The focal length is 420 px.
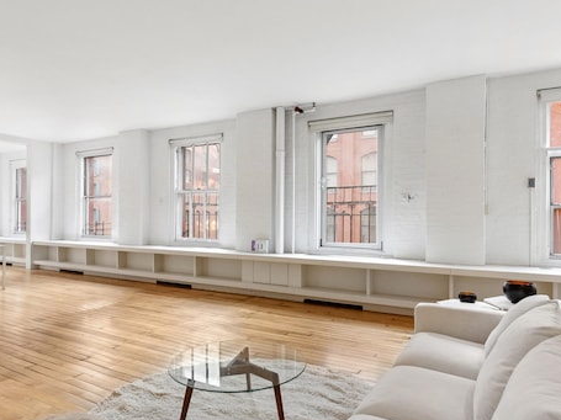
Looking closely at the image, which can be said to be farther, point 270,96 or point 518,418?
point 270,96

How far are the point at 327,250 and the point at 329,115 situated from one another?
1965mm

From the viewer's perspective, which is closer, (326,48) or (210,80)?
(326,48)

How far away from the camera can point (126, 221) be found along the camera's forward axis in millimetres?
7941

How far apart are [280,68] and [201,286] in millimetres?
3890

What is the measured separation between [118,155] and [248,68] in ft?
15.1

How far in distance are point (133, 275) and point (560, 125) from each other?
680cm

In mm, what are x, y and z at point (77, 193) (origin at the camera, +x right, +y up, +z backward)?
(-4429, 351, -9034)

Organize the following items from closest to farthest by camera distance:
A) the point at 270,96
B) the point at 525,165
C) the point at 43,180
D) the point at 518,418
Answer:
the point at 518,418 → the point at 525,165 → the point at 270,96 → the point at 43,180

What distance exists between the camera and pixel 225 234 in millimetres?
7132

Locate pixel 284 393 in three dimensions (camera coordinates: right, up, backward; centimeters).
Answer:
(2, -122, -281)

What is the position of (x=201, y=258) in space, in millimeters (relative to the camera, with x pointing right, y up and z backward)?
(-1322, -800, -6995)

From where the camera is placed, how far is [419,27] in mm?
3563

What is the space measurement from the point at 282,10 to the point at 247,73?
4.99ft

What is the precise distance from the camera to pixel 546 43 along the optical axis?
3.91 m

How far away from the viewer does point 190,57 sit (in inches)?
166

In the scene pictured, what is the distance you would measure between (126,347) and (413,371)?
2.72m

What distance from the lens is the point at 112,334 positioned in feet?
13.9

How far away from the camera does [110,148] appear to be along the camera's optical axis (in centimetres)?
854

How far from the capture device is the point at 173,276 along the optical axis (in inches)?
278

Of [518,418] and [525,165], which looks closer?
[518,418]

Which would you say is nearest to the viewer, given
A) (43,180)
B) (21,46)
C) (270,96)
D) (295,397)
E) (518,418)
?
(518,418)

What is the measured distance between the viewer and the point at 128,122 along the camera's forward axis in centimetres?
726
